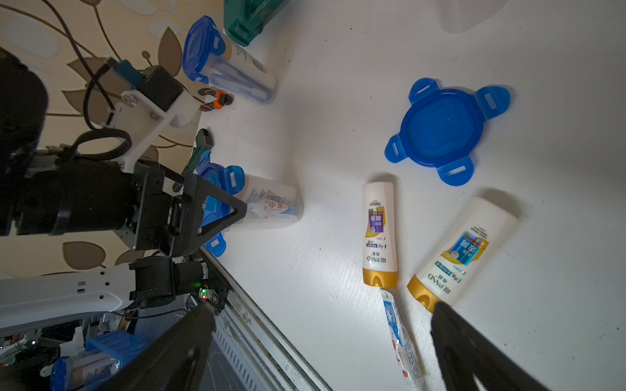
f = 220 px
Prompt: In the tool frame, what is the left/right and up/down move toward the clipped lid at (205,42)? Measure in m. Number only. Count right and down as positive.
Response: (-0.171, -0.127)

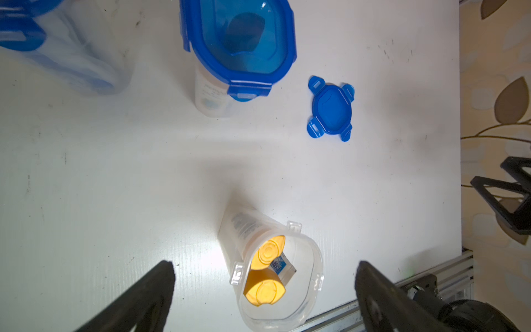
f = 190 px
Prompt: In the tool frame, what is the left/right and up/down move toward the blue lid at (332,99)? Measure in m. Number only. Count right and down as positive.
Response: (0.125, -0.036)

